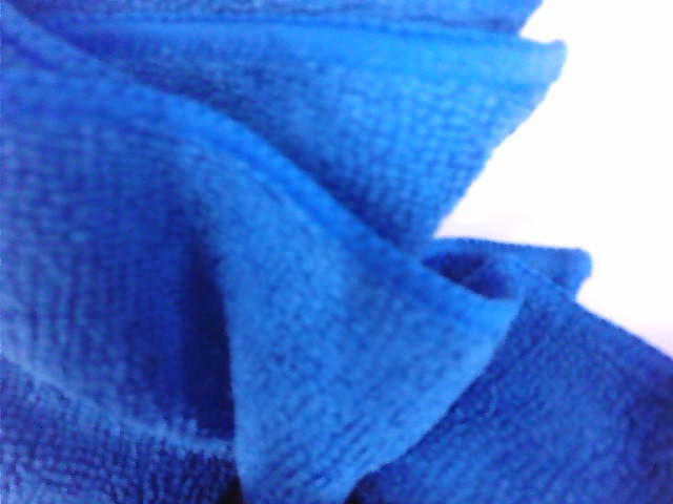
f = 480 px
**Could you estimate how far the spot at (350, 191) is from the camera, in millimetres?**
82 millimetres

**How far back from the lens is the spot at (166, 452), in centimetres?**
8.5 centimetres

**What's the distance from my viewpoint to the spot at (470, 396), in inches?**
3.2 inches

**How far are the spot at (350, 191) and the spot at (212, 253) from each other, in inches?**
1.0 inches

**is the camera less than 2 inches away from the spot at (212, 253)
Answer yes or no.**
no

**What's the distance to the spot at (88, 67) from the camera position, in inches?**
2.6 inches

